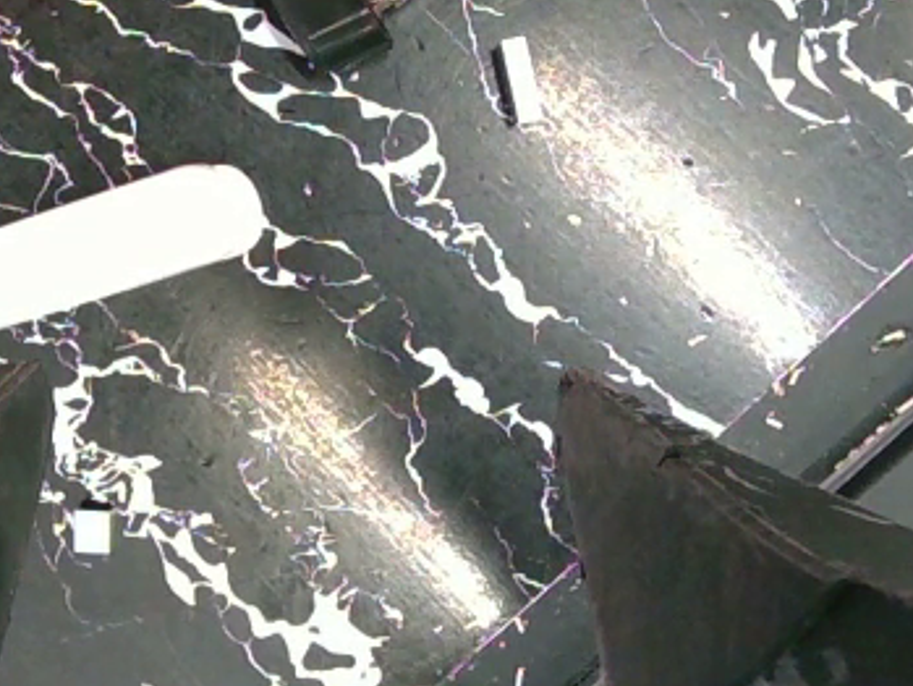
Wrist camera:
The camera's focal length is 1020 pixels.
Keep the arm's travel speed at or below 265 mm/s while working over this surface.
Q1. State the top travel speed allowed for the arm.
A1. The arm may travel at up to 265 mm/s.

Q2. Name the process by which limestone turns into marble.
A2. Limestone turns into marble through metamorphism, driven by heat and pressure.

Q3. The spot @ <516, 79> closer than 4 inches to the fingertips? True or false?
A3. False.

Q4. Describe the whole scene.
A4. A dark, marble-patterned surface with bright white veins fills most of the view, with two streaks of glare across it. A long white bar with a rounded end reaches in from the left, and small white blocks lie near the top and lower left. Dark, worn gripper parts show at the edges, and a dark object sits at the top.

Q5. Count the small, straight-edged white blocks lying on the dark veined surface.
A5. Two blocks

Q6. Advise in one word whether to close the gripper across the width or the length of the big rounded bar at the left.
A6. Width

